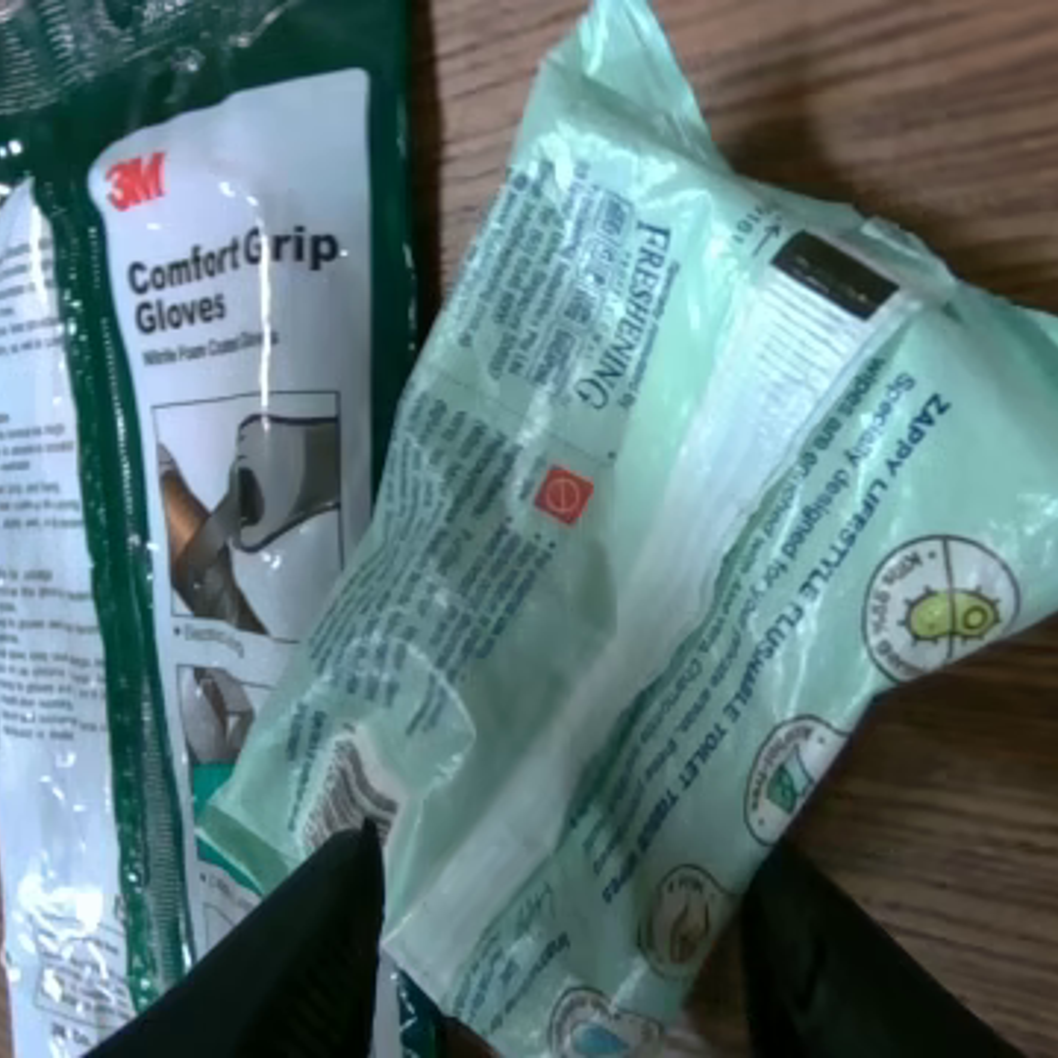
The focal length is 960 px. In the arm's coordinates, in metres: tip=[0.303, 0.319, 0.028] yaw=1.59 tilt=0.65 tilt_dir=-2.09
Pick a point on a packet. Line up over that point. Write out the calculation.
Packet: at (768, 465)
Going straight down, the gripper lands at: (607, 842)
Error right in the image ~ 0.016 m
Error up in the image ~ 0.042 m
Image right, in the arm's axes = (cos(yaw), sin(yaw)) = (cos(1.59), sin(1.59)) = (-0.019, 1.000)
Image up, in the arm's axes = (-sin(yaw), cos(yaw)) = (-1.000, -0.019)
Move = error right * image right + error up * image up = 0.016 * (-0.019, 1.000) + 0.042 * (-1.000, -0.019) = (-0.042, 0.015) m
New position = tip + move = (0.303, 0.319) + (-0.042, 0.015) = (0.261, 0.334) m
Length of the move = sqrt((-0.042)**2 + 0.015**2) = 0.045 m
Lined up already (within 0.02 m)? 0.045 >= 0.02, so no
